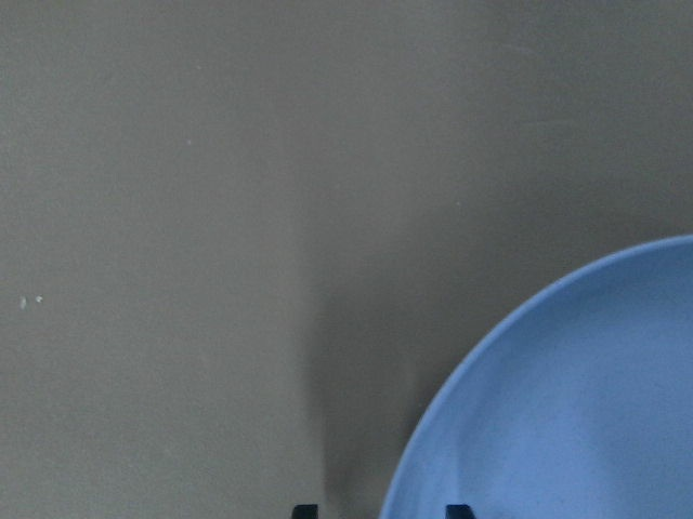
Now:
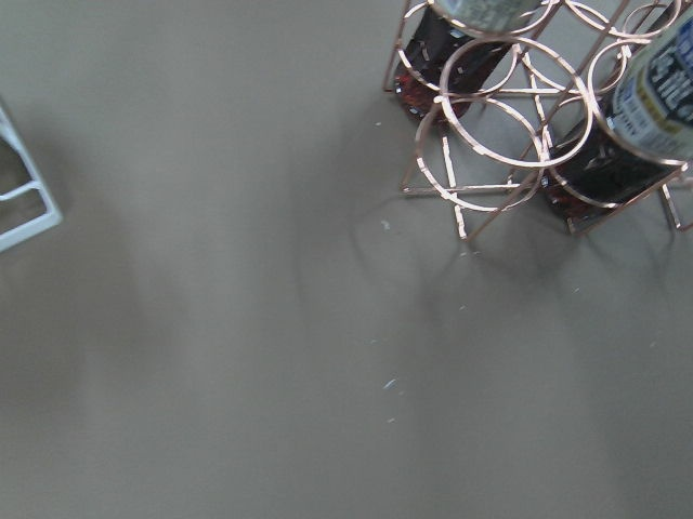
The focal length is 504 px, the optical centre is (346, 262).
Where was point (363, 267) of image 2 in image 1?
out of view
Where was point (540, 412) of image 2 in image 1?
out of view
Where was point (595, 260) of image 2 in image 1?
out of view
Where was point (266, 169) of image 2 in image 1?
out of view
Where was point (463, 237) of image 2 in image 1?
out of view
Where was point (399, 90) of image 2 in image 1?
out of view
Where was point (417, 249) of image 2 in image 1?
out of view
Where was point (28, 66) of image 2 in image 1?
out of view
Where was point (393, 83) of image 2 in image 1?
out of view
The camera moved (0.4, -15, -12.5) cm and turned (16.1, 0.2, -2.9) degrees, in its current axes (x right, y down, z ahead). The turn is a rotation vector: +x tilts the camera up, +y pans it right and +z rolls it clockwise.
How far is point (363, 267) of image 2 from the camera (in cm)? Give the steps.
Same point in image 1: out of view, so can't triangulate
Estimated depth ≈ 35.1 cm
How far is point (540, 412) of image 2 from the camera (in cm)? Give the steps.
Same point in image 1: out of view, so can't triangulate
Estimated depth ≈ 33.3 cm
